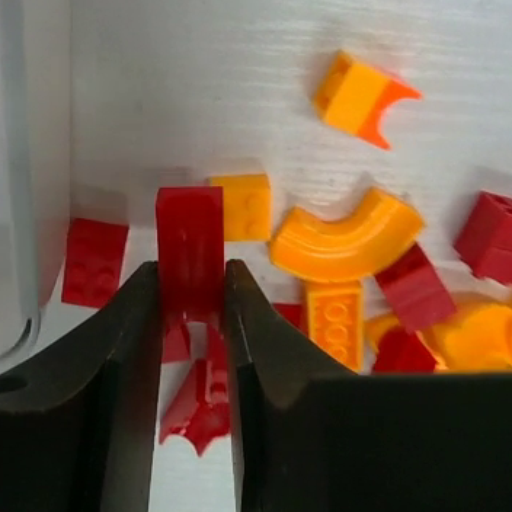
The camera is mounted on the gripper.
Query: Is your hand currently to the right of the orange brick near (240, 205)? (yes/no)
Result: No.
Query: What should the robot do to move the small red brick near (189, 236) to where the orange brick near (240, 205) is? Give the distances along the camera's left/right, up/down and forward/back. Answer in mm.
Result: Right by 13 millimeters, up by 7 millimeters, forward by 22 millimeters.
